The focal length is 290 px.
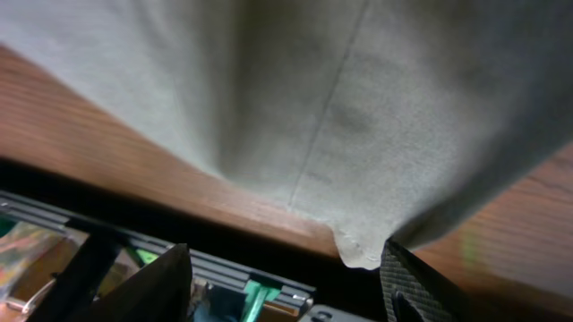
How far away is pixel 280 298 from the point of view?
0.649ft

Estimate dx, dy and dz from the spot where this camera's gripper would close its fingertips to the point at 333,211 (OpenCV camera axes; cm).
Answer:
(1.7, -1.7, 0.3)

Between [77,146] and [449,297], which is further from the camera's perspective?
[77,146]

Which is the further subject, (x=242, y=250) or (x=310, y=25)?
(x=242, y=250)

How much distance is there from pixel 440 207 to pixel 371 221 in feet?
0.070

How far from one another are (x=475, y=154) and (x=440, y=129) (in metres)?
0.012

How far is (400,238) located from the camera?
9.5 cm

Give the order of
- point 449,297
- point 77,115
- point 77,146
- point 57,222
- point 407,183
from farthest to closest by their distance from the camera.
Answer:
point 57,222
point 77,146
point 77,115
point 407,183
point 449,297

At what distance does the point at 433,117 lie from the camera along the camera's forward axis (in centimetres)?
6.7

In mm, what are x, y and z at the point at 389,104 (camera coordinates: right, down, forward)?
(25, -13, 67)

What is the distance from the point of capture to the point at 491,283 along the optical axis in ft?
0.525

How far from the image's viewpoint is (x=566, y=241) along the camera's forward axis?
0.392 ft

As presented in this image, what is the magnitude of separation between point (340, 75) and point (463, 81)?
0.026 m

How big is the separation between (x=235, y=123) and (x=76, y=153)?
0.437ft

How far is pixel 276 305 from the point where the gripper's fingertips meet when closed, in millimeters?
135

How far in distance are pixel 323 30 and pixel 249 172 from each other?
0.050 meters

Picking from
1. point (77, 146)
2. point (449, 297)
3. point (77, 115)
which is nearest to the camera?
point (449, 297)

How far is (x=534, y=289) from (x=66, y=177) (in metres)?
0.287

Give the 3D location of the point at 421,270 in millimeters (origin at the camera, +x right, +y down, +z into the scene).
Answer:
(35, 28, 72)

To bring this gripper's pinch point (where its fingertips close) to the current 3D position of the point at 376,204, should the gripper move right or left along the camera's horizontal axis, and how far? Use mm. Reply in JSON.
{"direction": "right", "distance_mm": 29}

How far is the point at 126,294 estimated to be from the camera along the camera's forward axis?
0.205 feet

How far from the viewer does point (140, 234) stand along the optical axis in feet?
0.613

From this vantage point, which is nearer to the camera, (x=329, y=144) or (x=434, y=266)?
(x=329, y=144)

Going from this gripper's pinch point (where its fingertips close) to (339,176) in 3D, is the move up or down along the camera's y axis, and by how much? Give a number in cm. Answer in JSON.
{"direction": "up", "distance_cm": 3.0}

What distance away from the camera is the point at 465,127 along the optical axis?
2.62 inches

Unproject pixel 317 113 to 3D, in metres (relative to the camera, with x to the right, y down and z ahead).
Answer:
(0.009, -0.012, 0.074)

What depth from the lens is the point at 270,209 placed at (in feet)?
0.519
